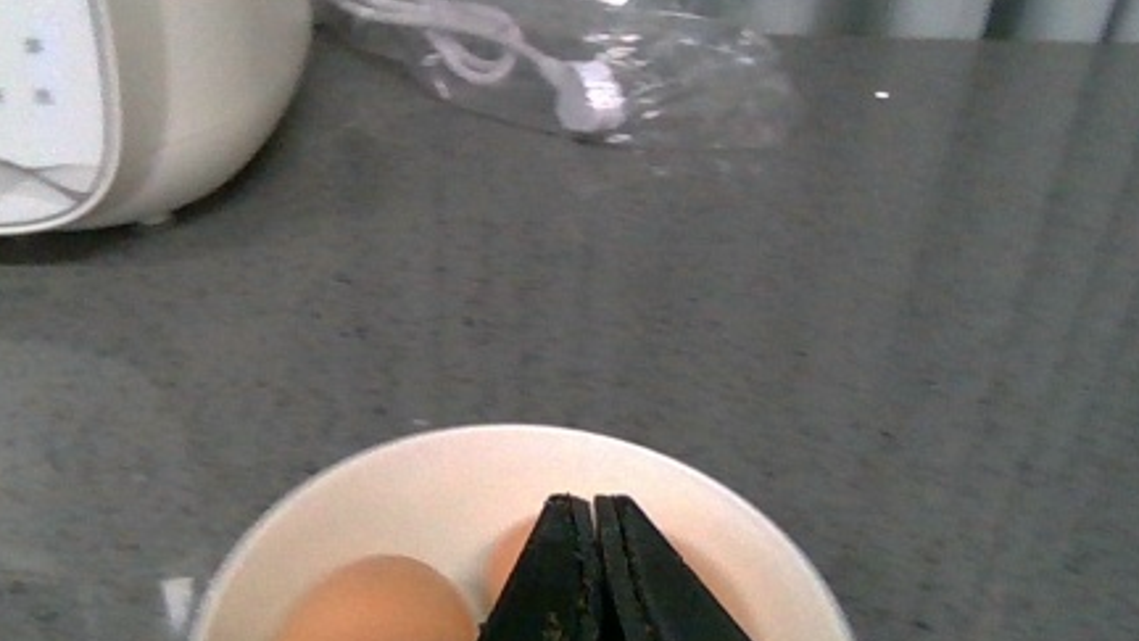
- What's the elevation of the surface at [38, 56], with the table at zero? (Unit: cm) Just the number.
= 8.6
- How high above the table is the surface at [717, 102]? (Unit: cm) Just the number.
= 1.9
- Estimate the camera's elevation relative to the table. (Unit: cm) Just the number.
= 19.9
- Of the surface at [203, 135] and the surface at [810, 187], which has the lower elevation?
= surface at [810, 187]
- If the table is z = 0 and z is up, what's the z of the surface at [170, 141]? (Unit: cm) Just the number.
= 4.7
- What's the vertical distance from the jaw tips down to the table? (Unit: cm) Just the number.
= 12.6
